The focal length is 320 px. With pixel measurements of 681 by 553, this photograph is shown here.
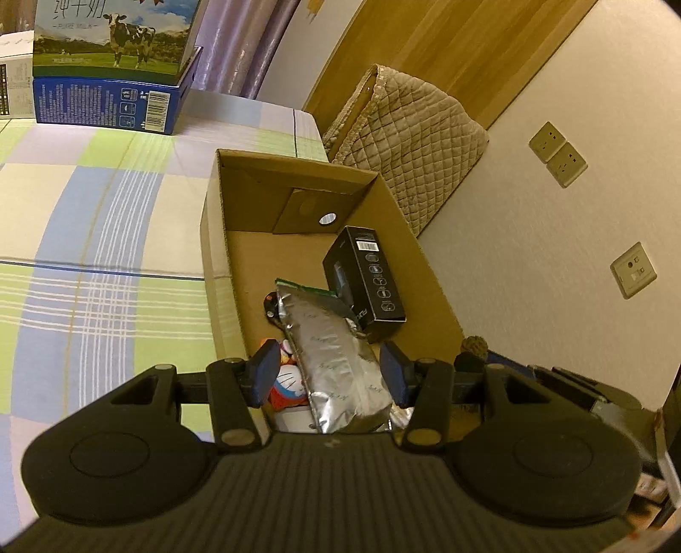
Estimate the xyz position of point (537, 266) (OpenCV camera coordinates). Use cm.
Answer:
(49.1, -0.7, 64.5)

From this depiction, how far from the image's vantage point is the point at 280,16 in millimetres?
1023

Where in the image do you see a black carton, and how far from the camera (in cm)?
[366,277], 35.5 cm

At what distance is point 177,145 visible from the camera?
1.463 ft

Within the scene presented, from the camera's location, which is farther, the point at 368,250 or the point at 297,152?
the point at 297,152

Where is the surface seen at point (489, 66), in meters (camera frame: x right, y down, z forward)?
(0.397, -0.511, 0.607)

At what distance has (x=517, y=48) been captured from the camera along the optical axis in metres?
0.551

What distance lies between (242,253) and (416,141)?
55.2cm

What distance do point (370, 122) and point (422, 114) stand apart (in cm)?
13.3

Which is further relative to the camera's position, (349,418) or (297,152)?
(297,152)

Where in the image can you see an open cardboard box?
[212, 255]

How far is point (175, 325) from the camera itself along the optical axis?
0.309m

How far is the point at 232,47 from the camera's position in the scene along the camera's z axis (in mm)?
1113

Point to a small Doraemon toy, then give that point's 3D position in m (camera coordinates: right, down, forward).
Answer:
(287, 382), at (-0.043, 0.107, 0.287)

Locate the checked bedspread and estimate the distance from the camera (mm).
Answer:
[84, 255], 291 mm

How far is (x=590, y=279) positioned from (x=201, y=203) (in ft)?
2.473

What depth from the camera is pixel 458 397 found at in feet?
0.304

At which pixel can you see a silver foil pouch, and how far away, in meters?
(336, 353), 0.299 meters

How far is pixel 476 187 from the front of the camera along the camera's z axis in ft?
2.720

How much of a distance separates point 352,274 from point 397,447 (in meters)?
0.315

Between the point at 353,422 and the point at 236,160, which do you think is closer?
the point at 353,422

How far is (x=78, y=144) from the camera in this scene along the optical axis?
352 mm
